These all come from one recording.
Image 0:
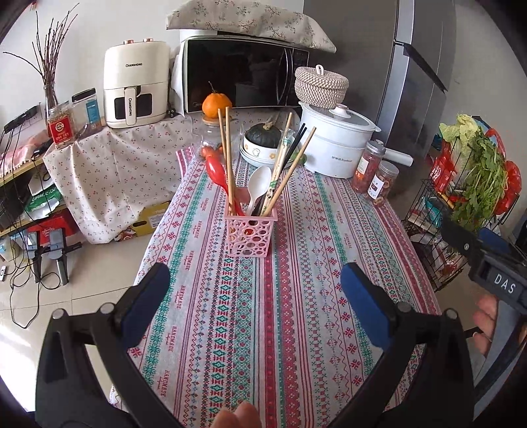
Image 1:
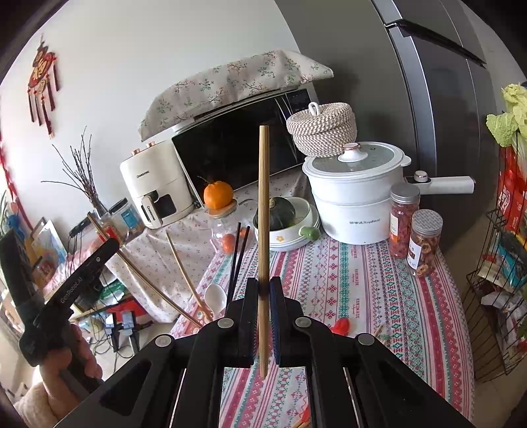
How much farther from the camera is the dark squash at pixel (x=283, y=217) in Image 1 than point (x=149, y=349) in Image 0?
26.8 centimeters
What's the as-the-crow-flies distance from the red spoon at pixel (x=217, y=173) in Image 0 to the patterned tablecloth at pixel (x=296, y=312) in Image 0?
about 23.7 centimeters
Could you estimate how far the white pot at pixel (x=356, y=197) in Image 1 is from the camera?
about 34.1 centimeters
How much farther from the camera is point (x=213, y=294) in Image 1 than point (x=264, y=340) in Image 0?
4.8 centimeters
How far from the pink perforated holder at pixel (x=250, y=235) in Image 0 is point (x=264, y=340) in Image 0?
about 16.1 centimeters
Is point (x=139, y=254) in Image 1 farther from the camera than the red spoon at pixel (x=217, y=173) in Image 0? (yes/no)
yes
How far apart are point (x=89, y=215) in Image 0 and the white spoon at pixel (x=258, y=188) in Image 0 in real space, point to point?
about 61.8 centimeters
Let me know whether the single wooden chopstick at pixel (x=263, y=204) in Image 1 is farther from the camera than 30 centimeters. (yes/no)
no
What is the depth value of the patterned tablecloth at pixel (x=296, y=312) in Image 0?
about 27.2 centimeters
